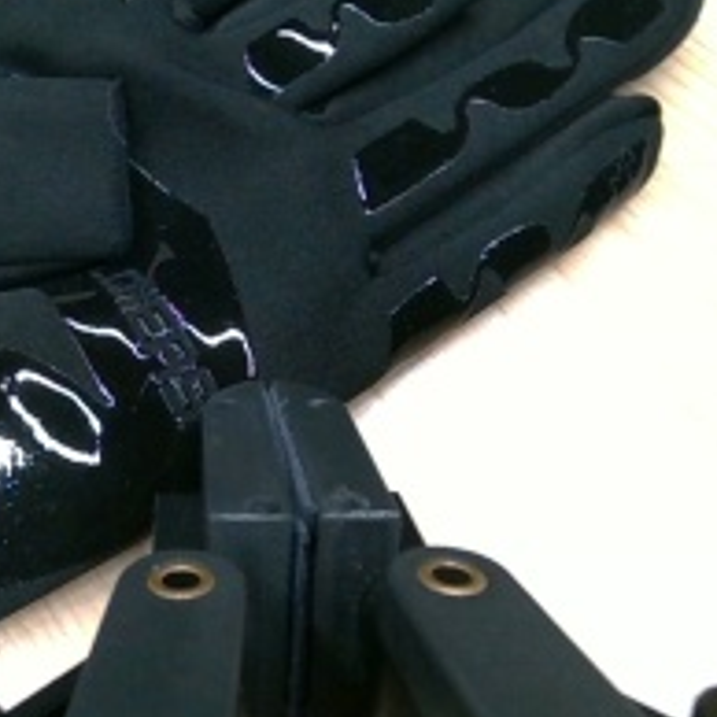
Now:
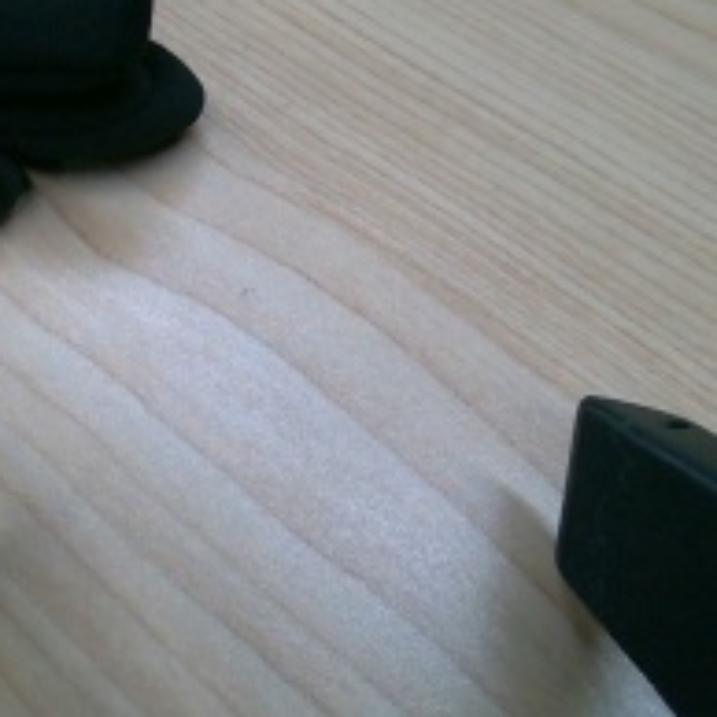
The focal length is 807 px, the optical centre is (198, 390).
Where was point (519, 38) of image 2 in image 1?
out of view
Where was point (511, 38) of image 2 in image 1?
out of view
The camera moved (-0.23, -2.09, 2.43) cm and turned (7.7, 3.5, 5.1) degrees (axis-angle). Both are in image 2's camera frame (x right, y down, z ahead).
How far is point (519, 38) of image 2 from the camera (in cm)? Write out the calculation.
Match in image 1: out of view, so can't triangulate
Depth by eye ≈ 15.4 cm
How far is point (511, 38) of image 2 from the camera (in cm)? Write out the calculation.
Match in image 1: out of view, so can't triangulate
Depth by eye ≈ 15.4 cm
